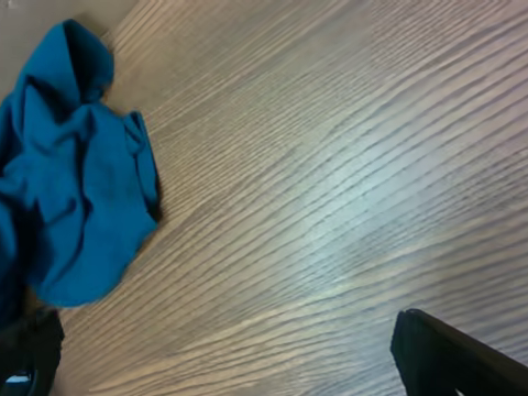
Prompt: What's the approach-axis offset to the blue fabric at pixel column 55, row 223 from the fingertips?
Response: About 271 mm along the axis.

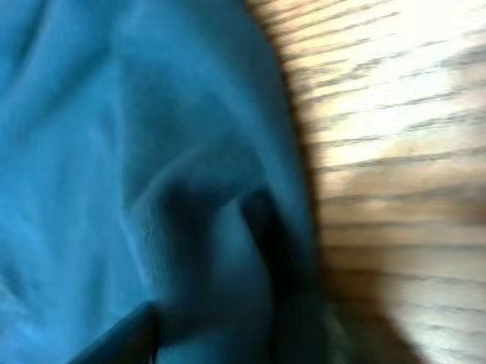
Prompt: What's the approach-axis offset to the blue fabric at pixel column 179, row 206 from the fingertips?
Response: About 49 mm along the axis.

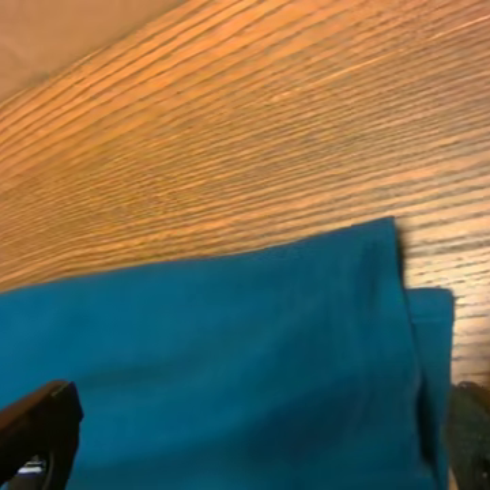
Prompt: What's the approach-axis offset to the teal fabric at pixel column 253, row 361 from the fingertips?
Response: About 77 mm along the axis.

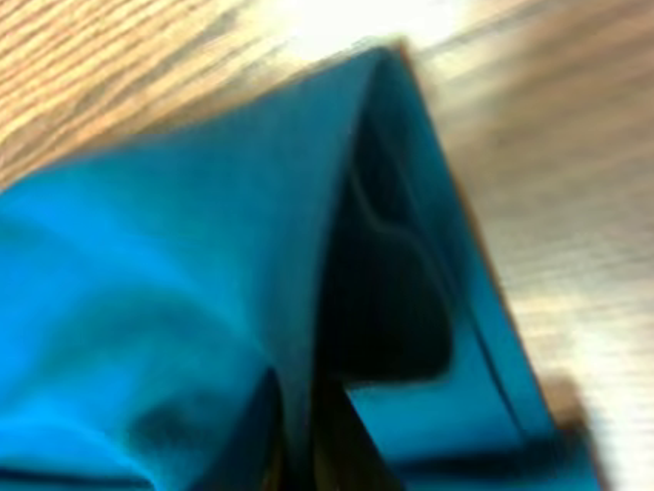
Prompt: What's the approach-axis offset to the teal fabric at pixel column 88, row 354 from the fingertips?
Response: About 104 mm along the axis.

